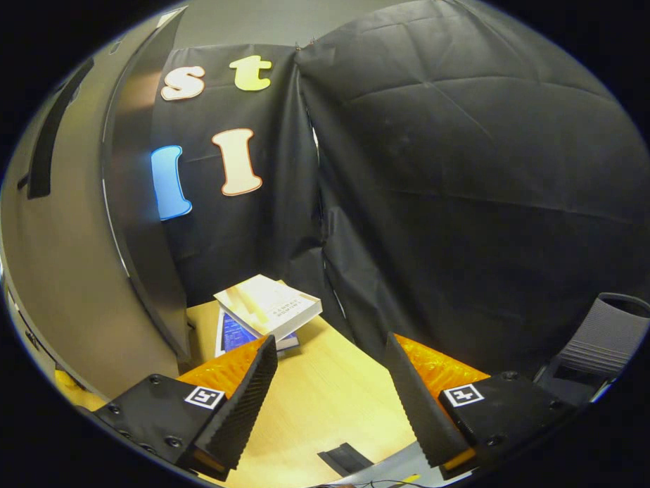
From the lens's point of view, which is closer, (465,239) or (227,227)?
(465,239)

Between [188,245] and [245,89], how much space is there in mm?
771

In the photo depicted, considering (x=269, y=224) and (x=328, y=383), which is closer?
(x=328, y=383)

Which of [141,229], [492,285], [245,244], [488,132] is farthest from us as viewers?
[245,244]

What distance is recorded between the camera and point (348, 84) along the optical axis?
607mm

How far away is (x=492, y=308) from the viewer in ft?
1.566

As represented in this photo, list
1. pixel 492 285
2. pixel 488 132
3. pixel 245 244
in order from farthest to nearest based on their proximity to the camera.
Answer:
1. pixel 245 244
2. pixel 492 285
3. pixel 488 132

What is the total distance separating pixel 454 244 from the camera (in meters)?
0.541

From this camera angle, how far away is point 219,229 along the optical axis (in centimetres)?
75.6

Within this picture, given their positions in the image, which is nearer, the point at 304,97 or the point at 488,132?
the point at 488,132

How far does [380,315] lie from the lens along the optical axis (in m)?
0.862

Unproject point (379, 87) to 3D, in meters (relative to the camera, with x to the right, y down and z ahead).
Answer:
(0.166, -0.554, 0.521)

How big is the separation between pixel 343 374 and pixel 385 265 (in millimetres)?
507

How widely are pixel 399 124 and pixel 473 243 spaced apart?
428 mm

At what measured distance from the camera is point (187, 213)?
0.662 m

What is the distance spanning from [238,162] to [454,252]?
2.691 feet

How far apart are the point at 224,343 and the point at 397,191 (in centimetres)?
66.0

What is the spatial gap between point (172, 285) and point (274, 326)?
0.878 ft

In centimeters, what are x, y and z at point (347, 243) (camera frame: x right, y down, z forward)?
(9.6, -0.3, 93.4)

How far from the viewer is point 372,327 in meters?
0.914

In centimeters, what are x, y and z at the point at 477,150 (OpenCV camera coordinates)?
(35.7, -25.2, 39.3)

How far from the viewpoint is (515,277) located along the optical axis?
1.337 feet

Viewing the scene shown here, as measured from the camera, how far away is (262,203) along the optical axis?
88.7cm
